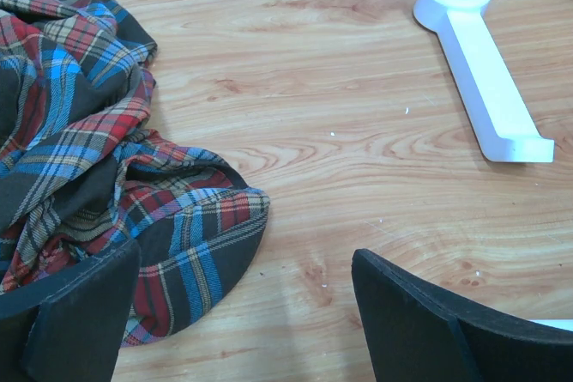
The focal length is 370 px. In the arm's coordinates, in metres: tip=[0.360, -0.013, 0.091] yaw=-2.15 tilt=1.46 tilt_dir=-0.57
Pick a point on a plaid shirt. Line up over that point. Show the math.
Plaid shirt: at (27, 175)
Where the gripper would land: (256, 314)
Gap right in the picture ≈ -0.110 m
Gap up in the picture ≈ 0.045 m
Picture right, in the arm's axes = (cos(yaw), sin(yaw)) = (cos(-2.15), sin(-2.15)) = (-0.547, -0.837)
Picture up, in the arm's axes = (-sin(yaw), cos(yaw)) = (0.837, -0.547)
Move = gap right × picture right + gap up × picture up = -0.110 × (-0.547, -0.837) + 0.045 × (0.837, -0.547) = (0.098, 0.067) m
Goal = tip + move = (0.360, -0.013) + (0.098, 0.067) = (0.458, 0.054) m
Length of the move = √(0.098² + 0.067²) = 0.119 m
Already lined up (within 0.02 m)? 0.119 ≥ 0.02, so no
